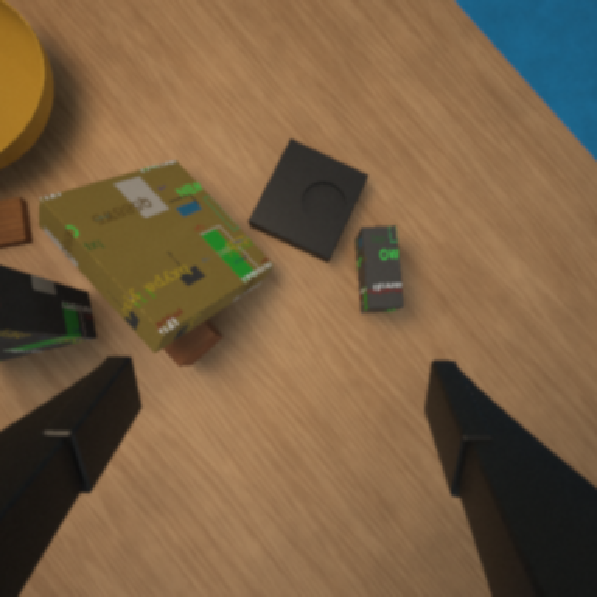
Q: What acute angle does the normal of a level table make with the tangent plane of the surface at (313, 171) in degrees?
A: ~90°
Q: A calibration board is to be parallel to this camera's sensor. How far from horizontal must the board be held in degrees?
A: ~8°
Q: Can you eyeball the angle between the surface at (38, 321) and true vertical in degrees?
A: ~0°
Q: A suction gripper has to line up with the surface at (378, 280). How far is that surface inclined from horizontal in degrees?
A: ~0°
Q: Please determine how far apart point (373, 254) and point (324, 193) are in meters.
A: ~0.071 m
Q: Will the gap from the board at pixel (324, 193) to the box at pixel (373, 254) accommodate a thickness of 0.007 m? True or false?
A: True
